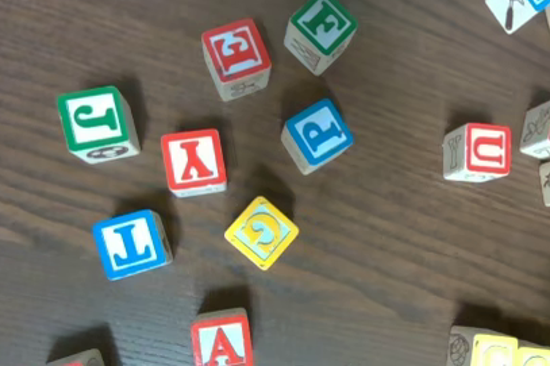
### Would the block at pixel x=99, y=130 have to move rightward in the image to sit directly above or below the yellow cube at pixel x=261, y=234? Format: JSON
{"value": "yes"}

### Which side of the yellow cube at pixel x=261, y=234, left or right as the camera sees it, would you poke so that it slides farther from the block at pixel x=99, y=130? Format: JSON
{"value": "left"}

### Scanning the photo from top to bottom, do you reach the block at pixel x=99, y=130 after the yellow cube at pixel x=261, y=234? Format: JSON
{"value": "no"}

